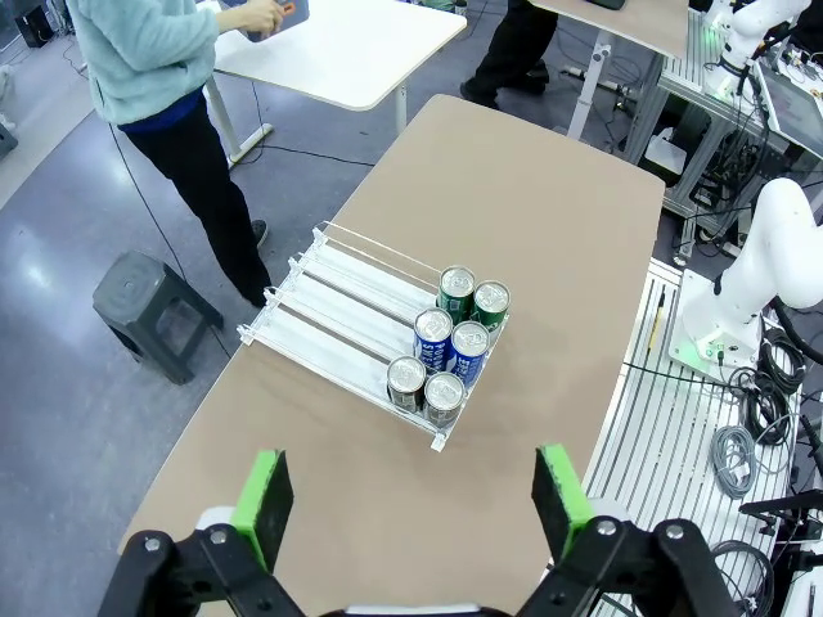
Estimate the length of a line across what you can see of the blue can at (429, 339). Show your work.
Physical size ≈ 4.4 cm
Edge pixels: (416, 339), (449, 339)
Apparent size = 449 - 416 = 33 px
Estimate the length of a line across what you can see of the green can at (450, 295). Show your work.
Physical size ≈ 4.7 cm
Edge pixels: (439, 294), (472, 297)
Apparent size = sqrt((472 - 439)^2 + (297 - 294)^2) = 33 px
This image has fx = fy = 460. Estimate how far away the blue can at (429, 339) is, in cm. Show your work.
Distance = focal length * physical size / apparent size = 460 * 4.4 / 33 = 61.3 cm
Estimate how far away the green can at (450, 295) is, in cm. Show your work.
Distance = focal length * physical size / apparent size = 460 * 4.7 / 33 = 65.5 cm
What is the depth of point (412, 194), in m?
0.899
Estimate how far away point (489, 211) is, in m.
0.883
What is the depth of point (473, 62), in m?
2.658
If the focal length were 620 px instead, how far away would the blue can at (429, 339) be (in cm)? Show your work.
Distance = focal length * physical size / apparent size = 620 * 4.4 / 33 = 82.7 cm
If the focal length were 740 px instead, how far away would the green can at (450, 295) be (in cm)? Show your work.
Distance = focal length * physical size / apparent size = 740 * 4.7 / 33 = 105.4 cm
